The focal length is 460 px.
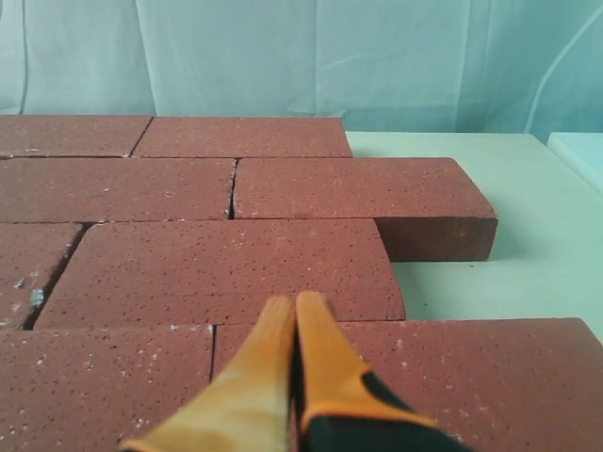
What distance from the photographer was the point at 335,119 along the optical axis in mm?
592

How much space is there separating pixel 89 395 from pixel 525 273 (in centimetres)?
36.1

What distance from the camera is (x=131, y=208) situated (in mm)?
401

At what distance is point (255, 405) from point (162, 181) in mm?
398

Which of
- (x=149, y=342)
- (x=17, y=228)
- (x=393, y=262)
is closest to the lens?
(x=149, y=342)

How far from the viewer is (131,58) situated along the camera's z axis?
665 millimetres

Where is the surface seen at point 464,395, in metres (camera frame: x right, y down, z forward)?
(0.087, 0.099, 0.247)

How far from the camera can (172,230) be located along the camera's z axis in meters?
0.376

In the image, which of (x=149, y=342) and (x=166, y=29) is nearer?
(x=149, y=342)

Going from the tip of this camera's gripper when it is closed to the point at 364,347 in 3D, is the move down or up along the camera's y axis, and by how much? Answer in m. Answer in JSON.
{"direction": "down", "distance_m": 0.050}

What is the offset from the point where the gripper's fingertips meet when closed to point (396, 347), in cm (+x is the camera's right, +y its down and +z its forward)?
(5.6, 5.0, 15.1)

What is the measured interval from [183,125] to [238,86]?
0.498 ft

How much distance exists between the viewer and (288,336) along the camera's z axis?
0.305 ft

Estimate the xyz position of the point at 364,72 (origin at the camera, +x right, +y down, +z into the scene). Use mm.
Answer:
(92, -191, 666)

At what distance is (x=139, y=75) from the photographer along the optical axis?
676mm

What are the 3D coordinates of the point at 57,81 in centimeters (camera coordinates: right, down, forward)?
(-35.3, -18.2, 68.5)

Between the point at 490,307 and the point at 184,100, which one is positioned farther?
the point at 184,100

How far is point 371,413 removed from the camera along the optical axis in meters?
0.068

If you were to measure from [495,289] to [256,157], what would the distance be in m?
0.263

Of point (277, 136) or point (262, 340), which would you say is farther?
point (277, 136)

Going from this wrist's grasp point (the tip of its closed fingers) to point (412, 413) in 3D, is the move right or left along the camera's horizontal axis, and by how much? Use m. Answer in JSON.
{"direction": "right", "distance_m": 0.017}

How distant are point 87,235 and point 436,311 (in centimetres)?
28.4

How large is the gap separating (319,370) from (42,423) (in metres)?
0.212

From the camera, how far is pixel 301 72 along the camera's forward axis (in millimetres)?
668

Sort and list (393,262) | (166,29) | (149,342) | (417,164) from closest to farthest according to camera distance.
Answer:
1. (149,342)
2. (393,262)
3. (417,164)
4. (166,29)

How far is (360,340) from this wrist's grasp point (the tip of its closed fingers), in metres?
0.166

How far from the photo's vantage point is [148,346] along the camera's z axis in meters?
0.271
